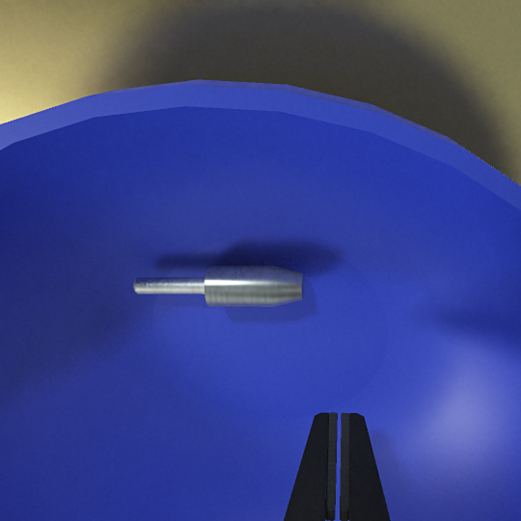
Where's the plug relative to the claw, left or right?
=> left
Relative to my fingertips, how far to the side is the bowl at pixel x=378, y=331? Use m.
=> 0.010 right
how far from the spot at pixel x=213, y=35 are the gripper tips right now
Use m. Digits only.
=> 0.091
